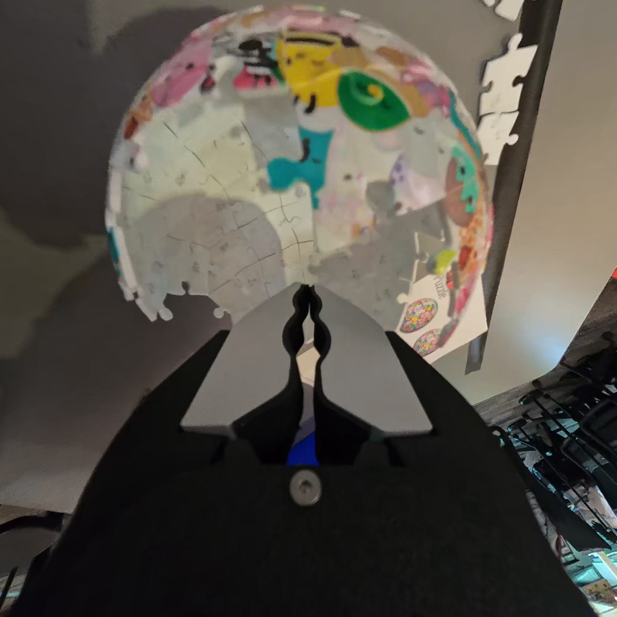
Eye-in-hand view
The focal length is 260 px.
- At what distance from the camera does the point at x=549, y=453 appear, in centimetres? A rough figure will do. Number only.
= 320
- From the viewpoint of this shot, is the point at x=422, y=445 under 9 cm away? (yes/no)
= yes
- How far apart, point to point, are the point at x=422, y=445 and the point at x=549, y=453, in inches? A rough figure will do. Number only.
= 183
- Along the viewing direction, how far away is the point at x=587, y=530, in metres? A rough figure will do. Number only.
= 1.38
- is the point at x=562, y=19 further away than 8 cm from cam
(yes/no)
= yes
